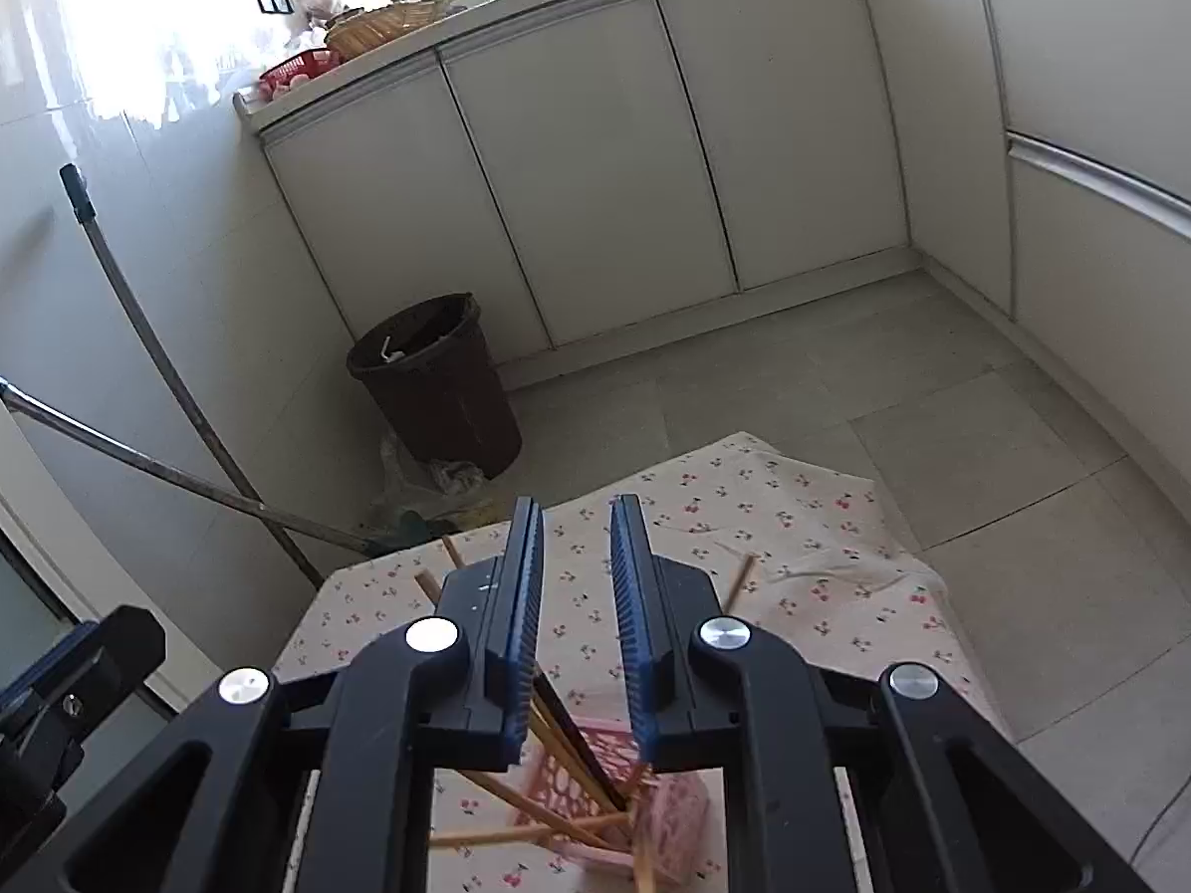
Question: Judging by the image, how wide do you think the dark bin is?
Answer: Best guess: 21.1 centimetres.

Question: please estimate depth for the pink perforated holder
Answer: It's about 24.8 centimetres away.

